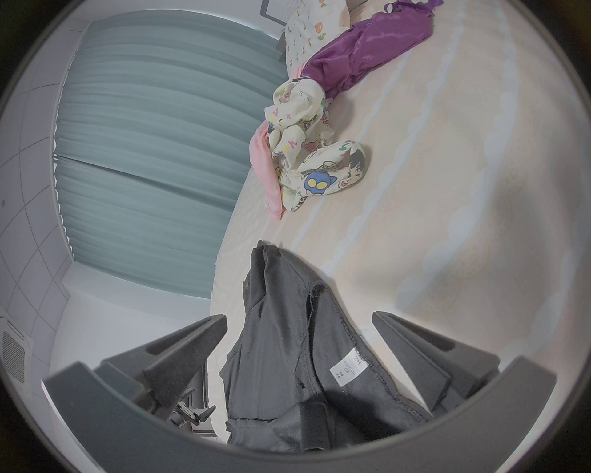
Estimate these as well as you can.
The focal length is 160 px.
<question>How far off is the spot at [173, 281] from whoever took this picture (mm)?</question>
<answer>Approx. 1946 mm</answer>
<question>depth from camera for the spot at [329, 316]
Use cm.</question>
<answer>Approx. 14.6 cm</answer>
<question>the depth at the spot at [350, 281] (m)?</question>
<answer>Approx. 0.140 m</answer>
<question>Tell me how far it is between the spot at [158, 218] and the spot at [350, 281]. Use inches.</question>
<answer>Approx. 77.8 in</answer>
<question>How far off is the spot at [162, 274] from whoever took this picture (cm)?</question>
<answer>Approx. 181.7 cm</answer>
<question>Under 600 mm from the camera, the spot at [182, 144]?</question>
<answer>No</answer>
